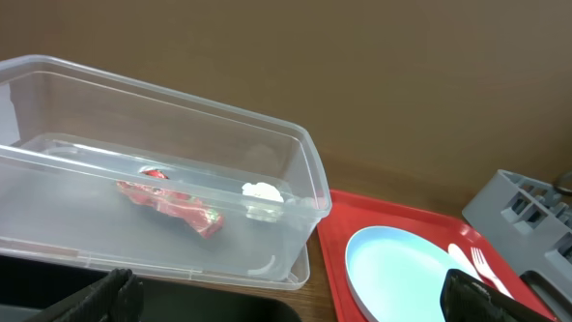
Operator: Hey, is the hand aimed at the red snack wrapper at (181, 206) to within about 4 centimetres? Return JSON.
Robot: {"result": false}
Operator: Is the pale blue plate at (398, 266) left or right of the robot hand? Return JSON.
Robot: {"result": "right"}
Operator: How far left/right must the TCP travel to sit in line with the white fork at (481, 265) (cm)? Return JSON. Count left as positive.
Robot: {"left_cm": -26.9}
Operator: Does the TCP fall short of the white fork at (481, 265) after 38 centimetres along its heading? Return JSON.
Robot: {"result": false}
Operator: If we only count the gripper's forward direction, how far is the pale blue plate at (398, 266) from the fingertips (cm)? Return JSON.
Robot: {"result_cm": 22.9}
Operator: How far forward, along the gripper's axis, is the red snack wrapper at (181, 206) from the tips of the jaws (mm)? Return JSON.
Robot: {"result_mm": 131}
